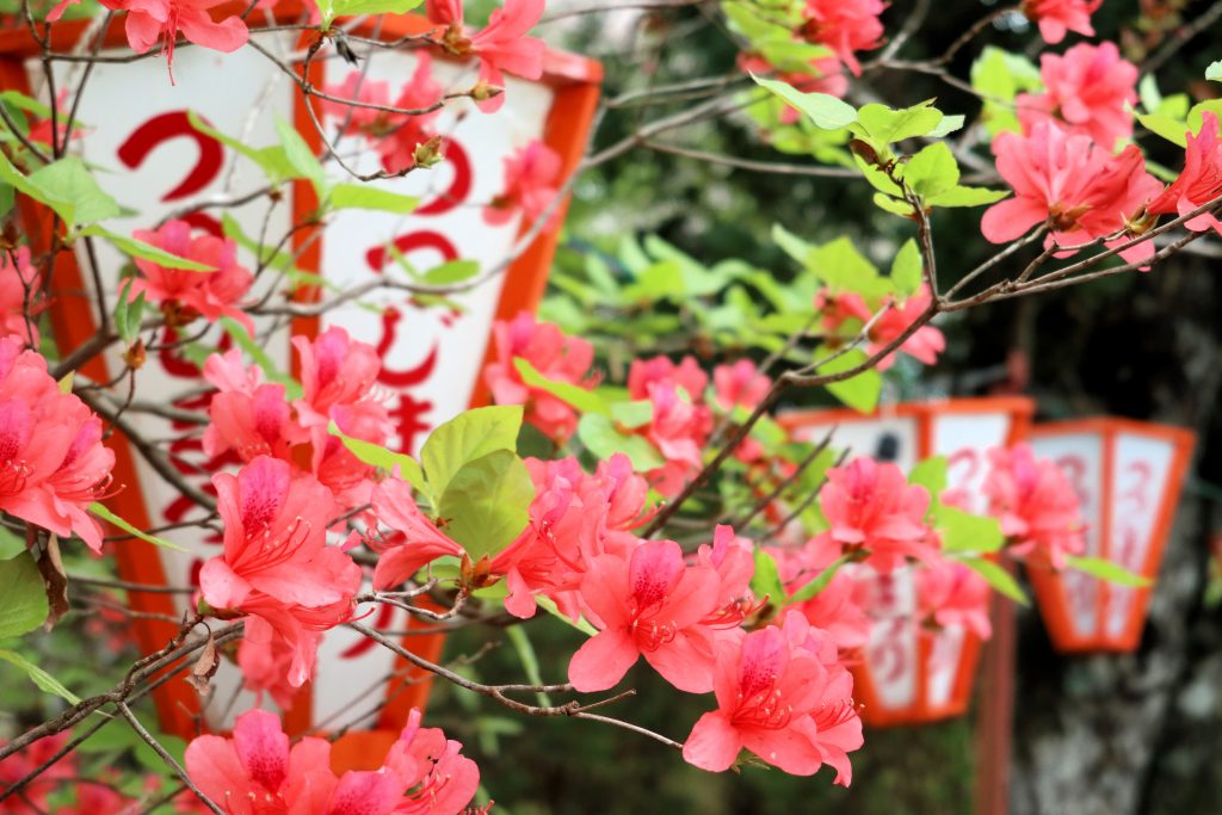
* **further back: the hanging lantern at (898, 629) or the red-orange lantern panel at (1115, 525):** the red-orange lantern panel
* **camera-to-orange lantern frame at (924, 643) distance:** 3.1 m
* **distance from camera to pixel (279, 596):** 1.7 m
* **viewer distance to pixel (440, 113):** 2.2 m
